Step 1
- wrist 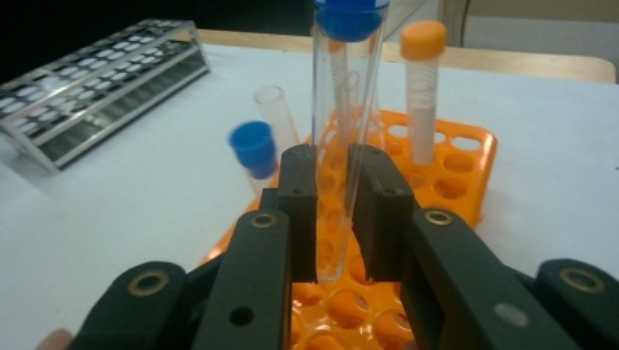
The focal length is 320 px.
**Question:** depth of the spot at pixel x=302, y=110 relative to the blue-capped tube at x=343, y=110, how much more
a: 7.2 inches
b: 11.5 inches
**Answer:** b: 11.5 inches

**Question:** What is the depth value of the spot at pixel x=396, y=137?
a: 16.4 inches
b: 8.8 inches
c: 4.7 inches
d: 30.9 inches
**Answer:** b: 8.8 inches

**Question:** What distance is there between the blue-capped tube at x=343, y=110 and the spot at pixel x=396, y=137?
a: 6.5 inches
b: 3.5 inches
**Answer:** a: 6.5 inches

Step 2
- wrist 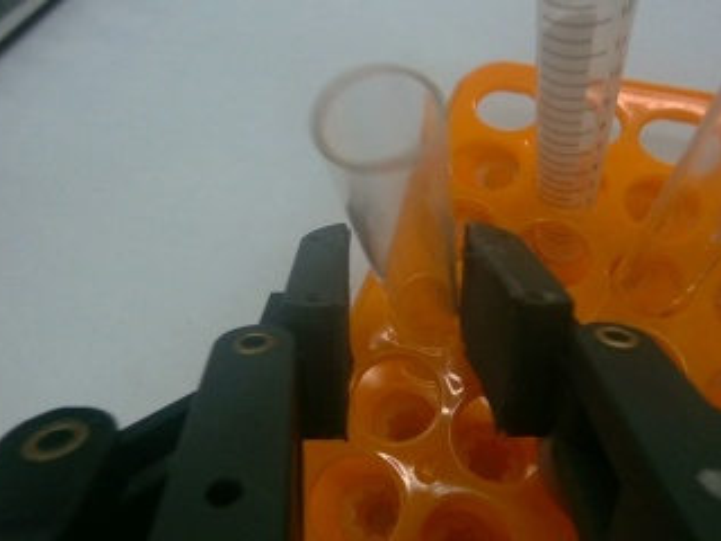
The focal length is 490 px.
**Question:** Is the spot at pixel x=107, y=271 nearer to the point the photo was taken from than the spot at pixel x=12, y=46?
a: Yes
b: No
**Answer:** a: Yes

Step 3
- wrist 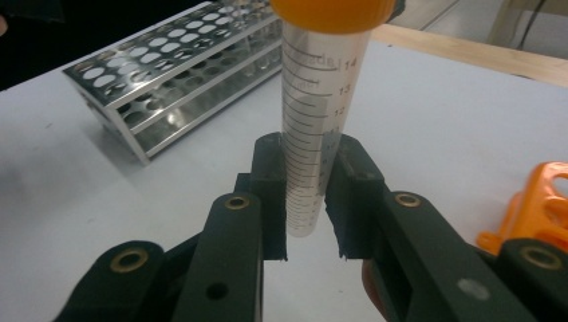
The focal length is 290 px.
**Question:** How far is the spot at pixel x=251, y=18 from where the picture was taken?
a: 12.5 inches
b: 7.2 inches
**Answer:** a: 12.5 inches

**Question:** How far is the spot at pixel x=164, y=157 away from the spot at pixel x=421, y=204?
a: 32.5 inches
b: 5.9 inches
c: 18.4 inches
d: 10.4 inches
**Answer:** d: 10.4 inches

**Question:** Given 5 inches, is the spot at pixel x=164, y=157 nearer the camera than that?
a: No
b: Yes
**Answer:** a: No

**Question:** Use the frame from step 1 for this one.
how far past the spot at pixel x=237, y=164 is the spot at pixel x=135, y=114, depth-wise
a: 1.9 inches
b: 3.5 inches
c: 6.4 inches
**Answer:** b: 3.5 inches

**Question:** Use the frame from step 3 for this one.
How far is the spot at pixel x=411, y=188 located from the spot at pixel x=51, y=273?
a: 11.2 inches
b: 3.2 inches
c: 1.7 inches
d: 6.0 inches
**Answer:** a: 11.2 inches

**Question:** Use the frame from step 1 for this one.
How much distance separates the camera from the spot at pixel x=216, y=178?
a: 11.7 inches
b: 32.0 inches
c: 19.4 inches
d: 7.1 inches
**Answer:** a: 11.7 inches

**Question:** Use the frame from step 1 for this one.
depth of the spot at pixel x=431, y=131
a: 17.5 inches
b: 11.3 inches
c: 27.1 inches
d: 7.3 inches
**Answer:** d: 7.3 inches

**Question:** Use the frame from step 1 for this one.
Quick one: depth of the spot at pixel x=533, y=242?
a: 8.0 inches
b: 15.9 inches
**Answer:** a: 8.0 inches

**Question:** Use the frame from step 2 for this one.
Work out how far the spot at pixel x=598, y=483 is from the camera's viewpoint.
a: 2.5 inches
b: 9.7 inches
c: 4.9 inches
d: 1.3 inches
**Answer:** a: 2.5 inches

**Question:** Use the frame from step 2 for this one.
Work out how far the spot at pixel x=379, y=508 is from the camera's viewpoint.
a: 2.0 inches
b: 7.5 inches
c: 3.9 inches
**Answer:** c: 3.9 inches

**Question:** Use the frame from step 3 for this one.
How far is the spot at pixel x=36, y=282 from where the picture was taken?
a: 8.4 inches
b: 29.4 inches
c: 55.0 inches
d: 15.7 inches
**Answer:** a: 8.4 inches

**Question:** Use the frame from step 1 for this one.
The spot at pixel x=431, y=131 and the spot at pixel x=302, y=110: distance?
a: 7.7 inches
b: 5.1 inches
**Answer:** a: 7.7 inches

